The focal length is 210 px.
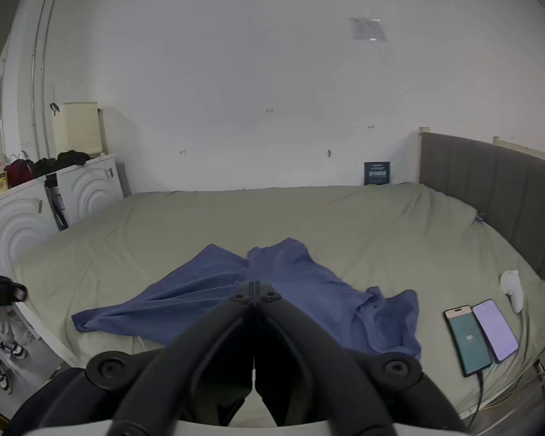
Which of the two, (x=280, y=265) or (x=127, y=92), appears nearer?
(x=280, y=265)

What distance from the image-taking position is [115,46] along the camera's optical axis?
3.220 ft

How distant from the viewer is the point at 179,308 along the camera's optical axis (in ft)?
1.354

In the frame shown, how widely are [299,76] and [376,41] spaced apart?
578mm

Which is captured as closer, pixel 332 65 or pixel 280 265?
pixel 280 265

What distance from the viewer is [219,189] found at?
1395mm

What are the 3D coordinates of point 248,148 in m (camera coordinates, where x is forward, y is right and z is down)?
(1.266, -0.148, -0.442)

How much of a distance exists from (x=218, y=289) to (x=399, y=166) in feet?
4.236

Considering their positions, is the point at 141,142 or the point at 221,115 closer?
the point at 221,115

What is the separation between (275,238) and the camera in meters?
0.690

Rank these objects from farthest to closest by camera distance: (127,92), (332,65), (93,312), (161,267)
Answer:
(127,92) > (332,65) > (161,267) > (93,312)

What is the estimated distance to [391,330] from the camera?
323 mm

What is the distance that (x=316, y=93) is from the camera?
1.073 meters

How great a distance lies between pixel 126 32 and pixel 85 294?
1932 mm

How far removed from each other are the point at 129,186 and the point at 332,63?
6.067ft

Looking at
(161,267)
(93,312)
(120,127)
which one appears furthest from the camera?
(120,127)

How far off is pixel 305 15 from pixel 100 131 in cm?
187.9

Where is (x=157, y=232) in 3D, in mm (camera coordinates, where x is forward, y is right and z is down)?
(769, -468, 69)

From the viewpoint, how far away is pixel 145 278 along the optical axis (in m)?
0.510

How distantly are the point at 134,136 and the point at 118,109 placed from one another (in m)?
0.309

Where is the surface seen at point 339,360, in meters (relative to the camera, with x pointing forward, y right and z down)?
(0.054, 0.022, 0.045)

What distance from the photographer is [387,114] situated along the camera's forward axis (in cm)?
105.6

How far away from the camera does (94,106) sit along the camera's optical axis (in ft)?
3.714
